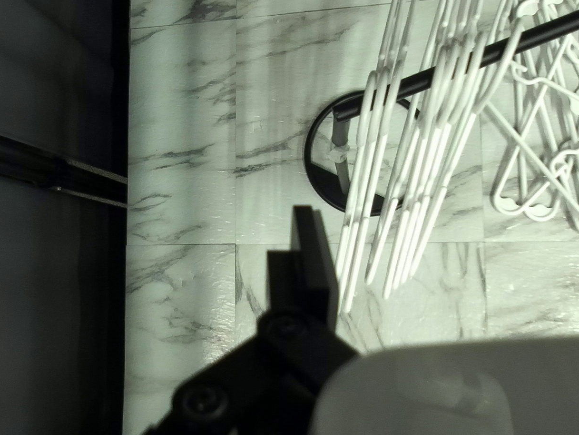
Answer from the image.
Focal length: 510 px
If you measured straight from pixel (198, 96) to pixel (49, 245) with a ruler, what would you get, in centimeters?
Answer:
Pixel (198, 96) and pixel (49, 245) sit about 29.7 centimeters from each other.
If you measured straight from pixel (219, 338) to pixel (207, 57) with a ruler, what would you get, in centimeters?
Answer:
Pixel (219, 338) and pixel (207, 57) sit about 38.4 centimeters from each other.
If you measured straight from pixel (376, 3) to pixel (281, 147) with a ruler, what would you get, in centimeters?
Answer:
Pixel (376, 3) and pixel (281, 147) sit about 22.1 centimeters from each other.
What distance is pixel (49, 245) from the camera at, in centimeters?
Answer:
The depth of pixel (49, 245) is 72.0 centimeters.
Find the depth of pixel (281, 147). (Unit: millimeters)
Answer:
Relative to the camera, pixel (281, 147) sits at a depth of 695 millimeters.
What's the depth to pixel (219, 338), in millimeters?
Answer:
Pixel (219, 338) appears at a camera distance of 680 millimeters.
